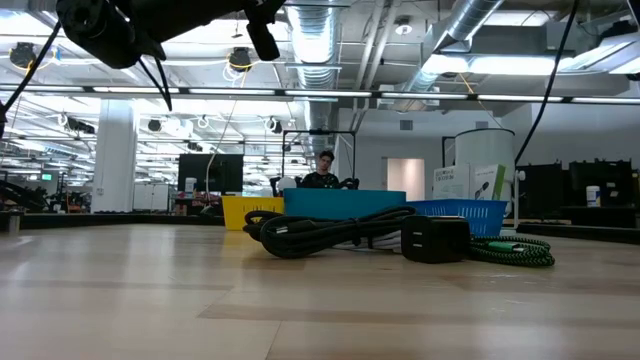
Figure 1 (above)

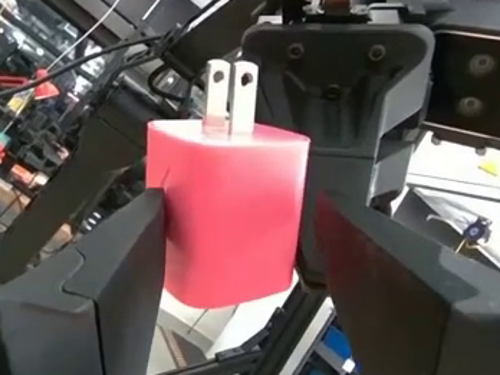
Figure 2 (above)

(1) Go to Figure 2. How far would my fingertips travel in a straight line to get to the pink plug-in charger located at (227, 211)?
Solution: Estimated at 0.008 metres.
